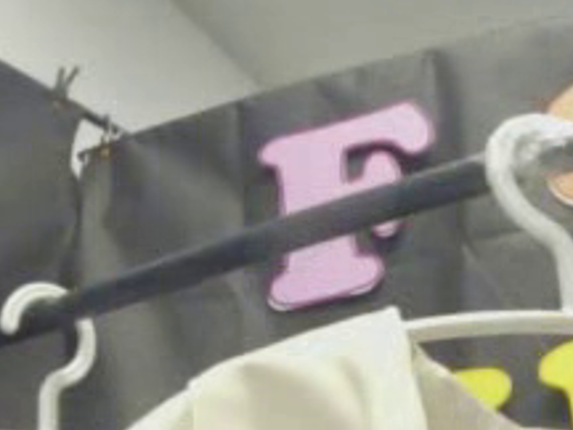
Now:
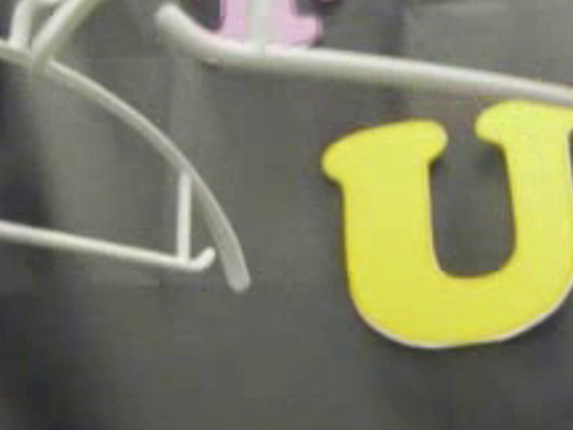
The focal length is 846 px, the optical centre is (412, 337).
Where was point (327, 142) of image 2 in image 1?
hidden
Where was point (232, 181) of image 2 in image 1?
out of view
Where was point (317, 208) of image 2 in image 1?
out of view
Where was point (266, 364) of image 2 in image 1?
out of view
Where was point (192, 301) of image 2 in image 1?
out of view
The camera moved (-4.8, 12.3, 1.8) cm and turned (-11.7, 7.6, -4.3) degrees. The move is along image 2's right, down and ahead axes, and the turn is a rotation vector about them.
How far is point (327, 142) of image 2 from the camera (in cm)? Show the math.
In image 1: hidden, so can't triangulate
Depth by eye ≈ 105.3 cm
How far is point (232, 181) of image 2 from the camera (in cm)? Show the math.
In image 1: out of view, so can't triangulate
Depth by eye ≈ 106.4 cm
